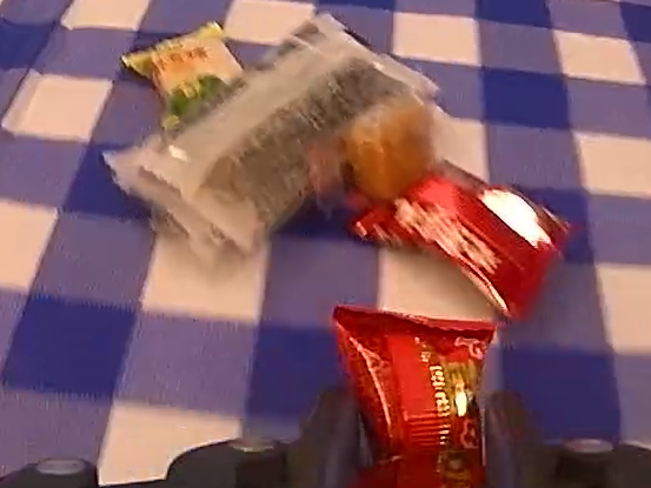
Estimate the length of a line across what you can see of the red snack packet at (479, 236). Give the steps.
Real size ≈ 4.1 cm
Endpoints: (403, 195), (547, 273)
Size in the image = sqrt((547 - 403)^2 + (273 - 195)^2) = 164 px
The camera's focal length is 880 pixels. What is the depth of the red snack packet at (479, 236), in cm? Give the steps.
Depth = focal length * real size / size in the image = 880 * 4.1 / 164 = 22.0 cm
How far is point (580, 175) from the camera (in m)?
0.253
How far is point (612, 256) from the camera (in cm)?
23.1
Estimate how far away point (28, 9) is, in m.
0.277
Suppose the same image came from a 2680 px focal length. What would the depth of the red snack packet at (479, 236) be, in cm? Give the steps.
Depth = focal length * real size / size in the image = 2680 * 4.1 / 164 = 67.0 cm
